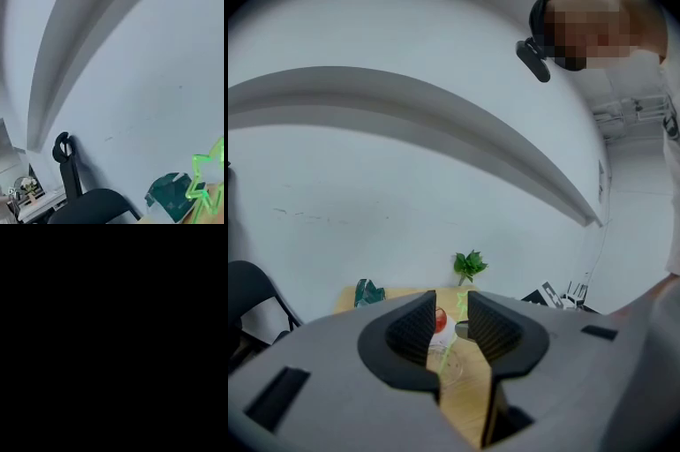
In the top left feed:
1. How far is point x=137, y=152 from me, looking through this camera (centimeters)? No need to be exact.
66 centimeters
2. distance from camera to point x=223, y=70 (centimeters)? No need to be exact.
34 centimeters
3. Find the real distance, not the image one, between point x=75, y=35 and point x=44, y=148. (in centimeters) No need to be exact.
182 centimeters
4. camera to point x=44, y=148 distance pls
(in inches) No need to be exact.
90 inches
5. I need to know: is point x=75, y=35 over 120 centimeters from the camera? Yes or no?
no
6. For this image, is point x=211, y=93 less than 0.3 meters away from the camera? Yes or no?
no
